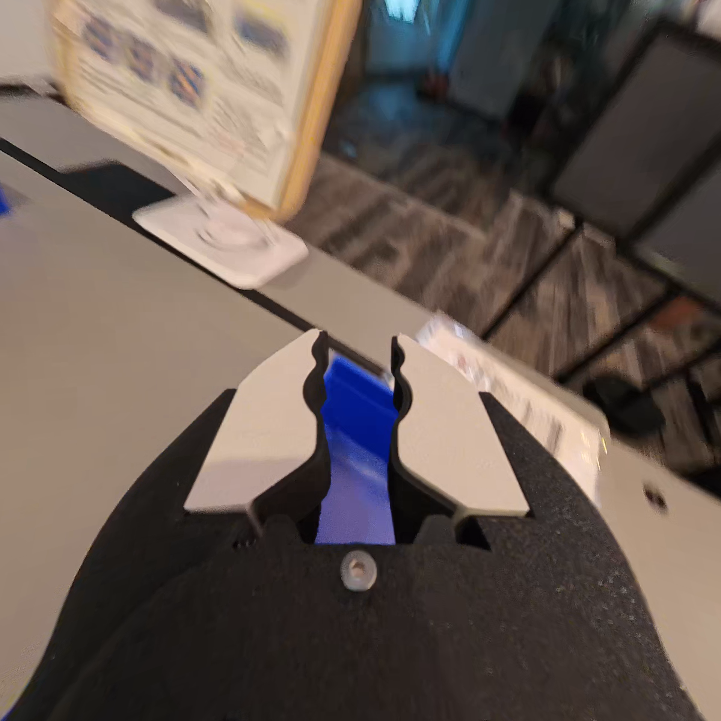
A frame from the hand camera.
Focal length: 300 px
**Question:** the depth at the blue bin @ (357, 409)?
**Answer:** Estimated at 0.304 metres.

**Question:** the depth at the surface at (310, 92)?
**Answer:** Estimated at 0.273 metres.

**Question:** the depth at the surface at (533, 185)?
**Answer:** Estimated at 3.743 metres.

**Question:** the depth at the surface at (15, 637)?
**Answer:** Estimated at 0.197 metres.

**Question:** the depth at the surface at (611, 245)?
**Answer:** Estimated at 3.142 metres.

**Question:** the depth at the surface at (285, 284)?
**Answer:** Estimated at 0.467 metres.

